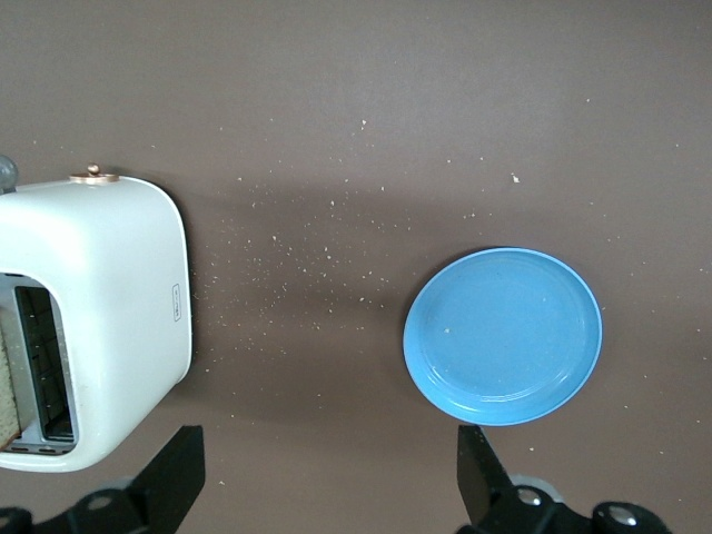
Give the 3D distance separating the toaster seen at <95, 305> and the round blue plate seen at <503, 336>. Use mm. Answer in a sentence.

The real-world distance between the toaster seen at <95, 305> and the round blue plate seen at <503, 336> is approximately 374 millimeters.

